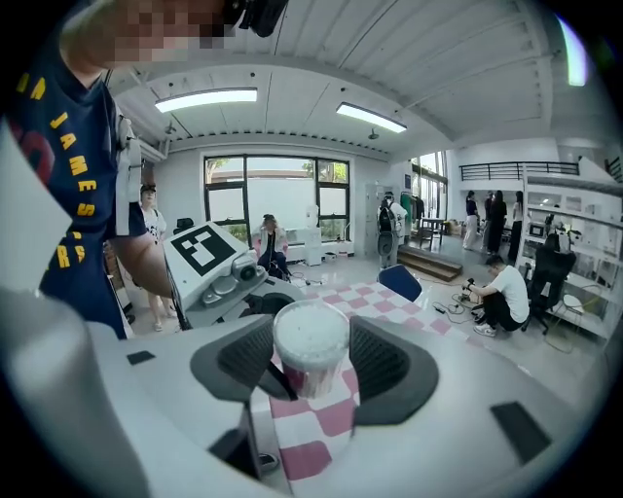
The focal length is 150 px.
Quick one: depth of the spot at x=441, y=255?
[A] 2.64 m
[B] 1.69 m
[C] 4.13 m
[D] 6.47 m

[A]

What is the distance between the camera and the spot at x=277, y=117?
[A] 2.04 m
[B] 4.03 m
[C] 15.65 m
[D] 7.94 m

[A]

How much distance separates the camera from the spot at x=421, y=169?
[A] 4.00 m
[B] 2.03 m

[A]

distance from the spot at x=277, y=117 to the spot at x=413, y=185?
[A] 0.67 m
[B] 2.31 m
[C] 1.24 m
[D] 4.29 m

[D]

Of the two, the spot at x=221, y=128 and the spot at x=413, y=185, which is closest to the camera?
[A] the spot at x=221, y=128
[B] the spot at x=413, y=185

[A]

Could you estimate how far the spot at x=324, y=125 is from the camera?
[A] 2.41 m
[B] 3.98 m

[A]

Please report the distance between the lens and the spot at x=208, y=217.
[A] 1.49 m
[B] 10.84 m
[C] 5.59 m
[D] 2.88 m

[D]

